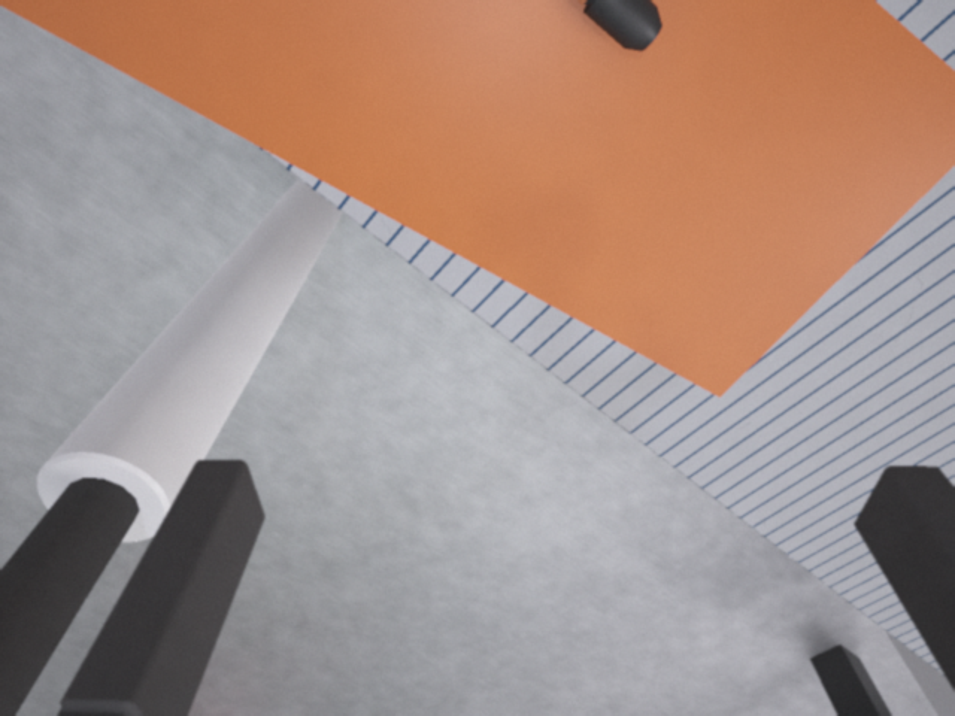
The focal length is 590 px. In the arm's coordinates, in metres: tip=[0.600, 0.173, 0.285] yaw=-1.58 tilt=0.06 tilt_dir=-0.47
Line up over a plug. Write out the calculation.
Plug: pixel (625, 21)
Going straight down, the gripper lands at: (499, 132)
Offset right in the picture: about 0.054 m
Offset up in the picture: about 0.049 m
Picture right, in the arm's axes = (cos(yaw), sin(yaw)) = (cos(-1.58), sin(-1.58)) = (-0.009, -1.000)
Picture up, in the arm's axes = (-sin(yaw), cos(yaw)) = (1.000, -0.009)
Move = offset right * picture right + offset up * picture up = 0.054 * (-0.009, -1.000) + 0.049 * (1.000, -0.009) = (0.049, -0.054) m
Target = tip + move = (0.600, 0.173) + (0.049, -0.054) = (0.649, 0.119) m
Distance to move = sqrt(0.049^2 + (-0.054)^2) = 0.073 m
Lined up already (within 0.02 m)? 0.073 >= 0.02, so no
